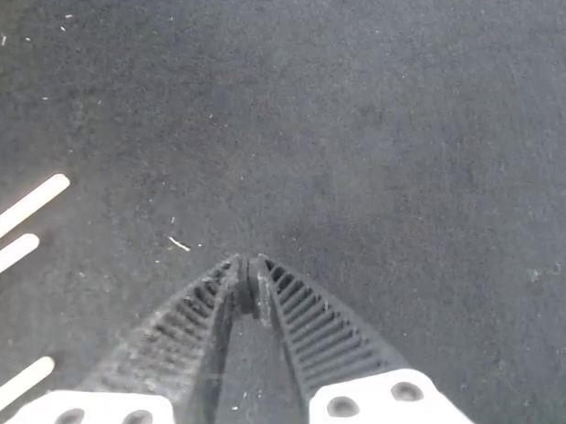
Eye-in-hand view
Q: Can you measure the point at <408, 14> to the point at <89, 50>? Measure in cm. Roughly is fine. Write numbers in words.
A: Thirteen centimetres.
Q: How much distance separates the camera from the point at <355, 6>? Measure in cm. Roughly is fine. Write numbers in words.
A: Seventeen centimetres.
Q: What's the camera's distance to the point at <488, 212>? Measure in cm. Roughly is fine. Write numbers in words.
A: Seventeen centimetres.
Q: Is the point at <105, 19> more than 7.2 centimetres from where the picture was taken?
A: Yes.
